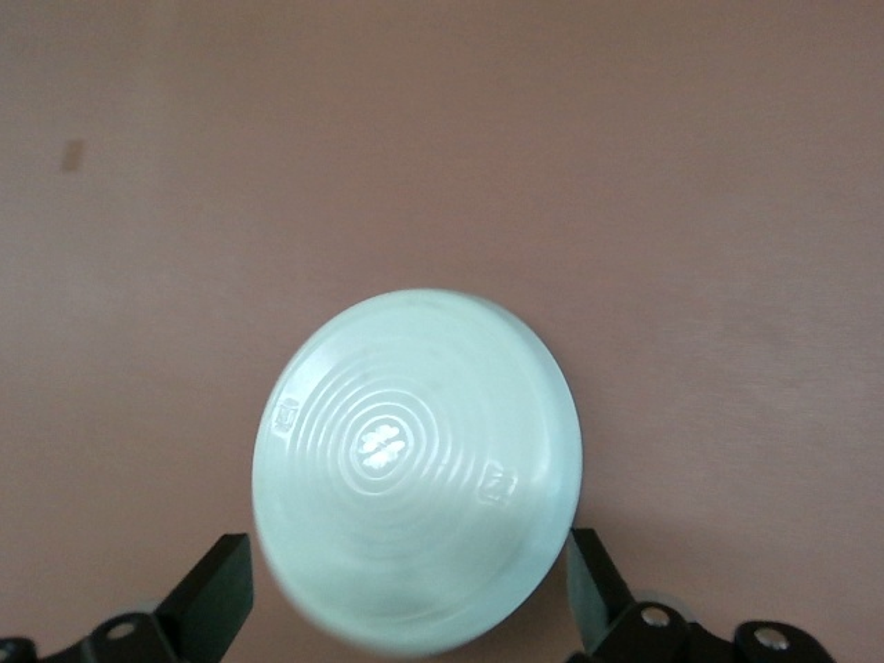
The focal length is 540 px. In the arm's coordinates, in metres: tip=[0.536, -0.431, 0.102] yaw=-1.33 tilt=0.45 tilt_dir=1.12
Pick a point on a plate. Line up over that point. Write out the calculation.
Plate: pixel (404, 558)
Going straight down, the gripper lands at: (485, 509)
Error right in the image ≈ -0.040 m
Error up in the image ≈ -0.024 m
Image right, in the arm's axes = (cos(yaw), sin(yaw)) = (cos(-1.33), sin(-1.33)) = (0.238, -0.971)
Image up, in the arm's axes = (-sin(yaw), cos(yaw)) = (0.971, 0.238)
Move = error right × image right + error up × image up = -0.040 × (0.238, -0.971) + (-0.024) × (0.971, 0.238) = (-0.033, 0.033) m
New position = tip + move = (0.536, -0.431) + (-0.033, 0.033) = (0.503, -0.398) m
Distance to move = √((-0.033)² + 0.033²) = 0.047 m
Lined up before the move (within 0.02 m)? 0.047 ≥ 0.02, so no
